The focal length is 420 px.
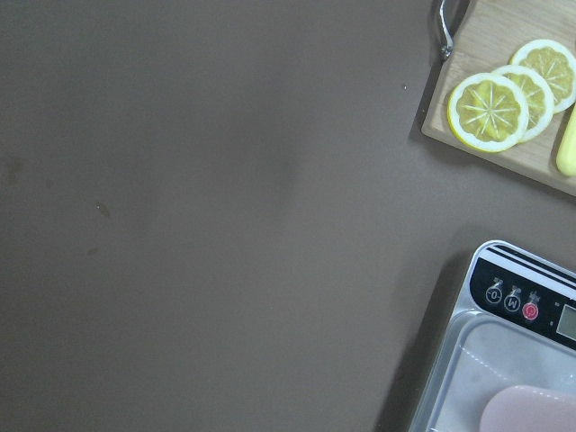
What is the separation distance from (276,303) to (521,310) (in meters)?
0.172

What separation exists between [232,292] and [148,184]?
0.317ft

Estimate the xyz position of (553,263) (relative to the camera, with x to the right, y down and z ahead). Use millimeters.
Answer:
(205, 35, 322)

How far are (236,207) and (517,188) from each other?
218 mm

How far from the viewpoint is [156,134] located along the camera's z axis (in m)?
0.298

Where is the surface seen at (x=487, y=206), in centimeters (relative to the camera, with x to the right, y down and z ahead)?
(15.2, -0.9, 32.1)

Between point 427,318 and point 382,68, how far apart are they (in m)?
0.191

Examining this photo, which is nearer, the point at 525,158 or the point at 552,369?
the point at 552,369

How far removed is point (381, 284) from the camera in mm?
305

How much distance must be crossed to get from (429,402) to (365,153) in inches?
6.94

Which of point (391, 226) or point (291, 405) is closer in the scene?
point (291, 405)

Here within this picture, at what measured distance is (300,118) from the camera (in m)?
0.311

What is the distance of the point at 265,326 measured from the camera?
0.964 feet

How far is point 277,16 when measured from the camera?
0.317m

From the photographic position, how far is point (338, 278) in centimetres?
30.2

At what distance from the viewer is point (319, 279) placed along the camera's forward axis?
11.84 inches

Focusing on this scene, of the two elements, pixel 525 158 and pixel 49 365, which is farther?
pixel 525 158

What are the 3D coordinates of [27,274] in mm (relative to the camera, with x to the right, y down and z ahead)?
(-175, 38, 280)

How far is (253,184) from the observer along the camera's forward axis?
30.2 cm

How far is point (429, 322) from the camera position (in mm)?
307

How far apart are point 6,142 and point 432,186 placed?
306 mm
